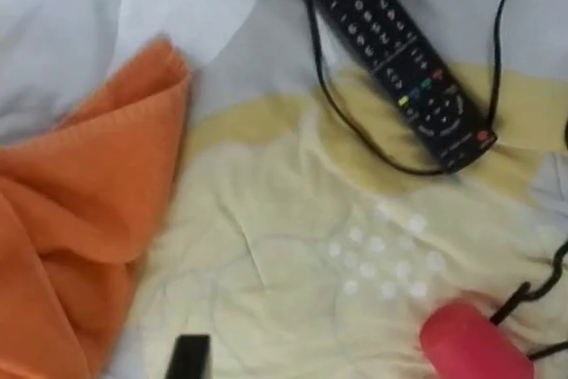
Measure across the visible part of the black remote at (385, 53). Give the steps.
True span ≈ 4.7 cm
Opposite edges: (367, 67), (418, 29)
Span in pixels = √((418 − 367)² + (67 − 29)²) = 64 px
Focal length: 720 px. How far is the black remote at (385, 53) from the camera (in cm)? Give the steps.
Depth = focal length × true span / span in pixels = 720 × 4.7 / 64 = 52.9 cm
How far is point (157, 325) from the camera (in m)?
0.64
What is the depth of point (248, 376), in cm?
66.7
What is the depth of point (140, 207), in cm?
57.3
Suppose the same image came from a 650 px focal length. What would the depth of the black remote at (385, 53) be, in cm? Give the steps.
Depth = focal length × true span / span in pixels = 650 × 4.7 / 64 = 47.7 cm
